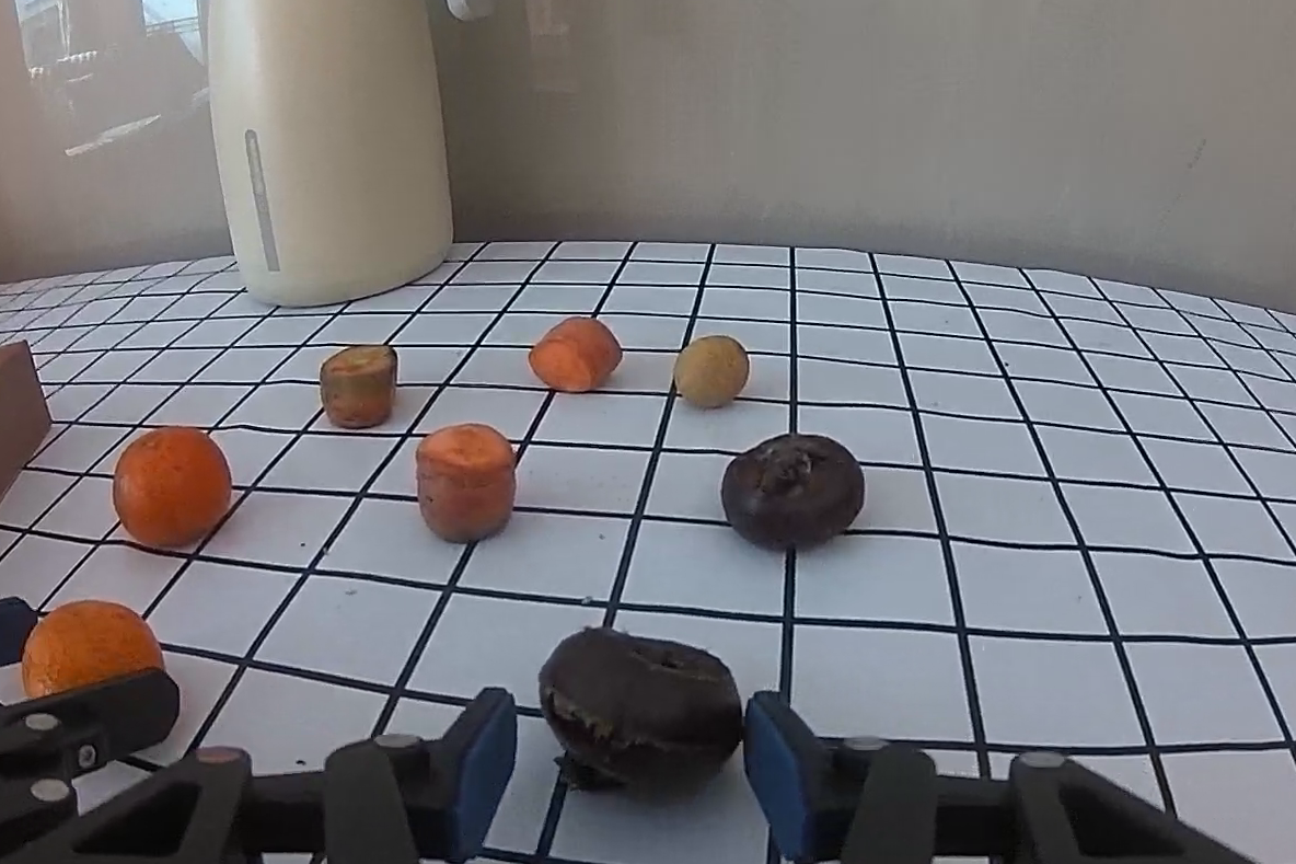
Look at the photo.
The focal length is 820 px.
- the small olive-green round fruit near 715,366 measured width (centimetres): 2.7
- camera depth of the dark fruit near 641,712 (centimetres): 13.7
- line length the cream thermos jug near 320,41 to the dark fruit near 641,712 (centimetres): 37.3
